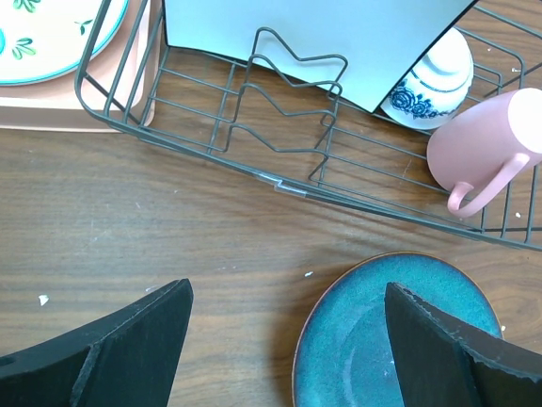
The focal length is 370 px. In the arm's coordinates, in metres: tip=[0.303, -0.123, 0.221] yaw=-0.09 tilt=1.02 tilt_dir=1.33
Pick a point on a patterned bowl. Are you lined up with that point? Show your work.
Patterned bowl: pixel (433, 81)
Where the gripper would land if lowered straight down: (243, 289)
Offset right in the picture ~ 0.169 m
Offset up in the picture ~ 0.196 m
Picture right, in the arm's axes = (cos(yaw), sin(yaw)) = (cos(-0.09), sin(-0.09)) = (0.996, -0.090)
Picture up, in the arm's axes = (-sin(yaw), cos(yaw)) = (0.090, 0.996)
Move = offset right * picture right + offset up * picture up = 0.169 * (0.996, -0.090) + 0.196 * (0.090, 0.996) = (0.186, 0.180) m
New position = tip + move = (0.303, -0.123) + (0.186, 0.180) = (0.489, 0.057) m
Length of the move = sqrt(0.186**2 + 0.180**2) = 0.259 m
Lined up (within 0.02 m)? 0.259 >= 0.02, so no
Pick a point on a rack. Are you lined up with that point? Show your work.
Rack: pixel (188, 122)
Where the gripper would land if lowered straight down: (243, 289)
Offset right in the picture ~ -0.058 m
Offset up in the picture ~ 0.159 m
Picture right, in the arm's axes = (cos(yaw), sin(yaw)) = (cos(-0.09), sin(-0.09)) = (0.996, -0.090)
Picture up, in the arm's axes = (-sin(yaw), cos(yaw)) = (0.090, 0.996)
Move = offset right * picture right + offset up * picture up = -0.058 * (0.996, -0.090) + 0.159 * (0.090, 0.996) = (-0.043, 0.164) m
New position = tip + move = (0.303, -0.123) + (-0.043, 0.164) = (0.260, 0.041) m
Length of the move = sqrt((-0.043)**2 + 0.164**2) = 0.170 m
Lined up (within 0.02 m)? 0.170 >= 0.02, so no
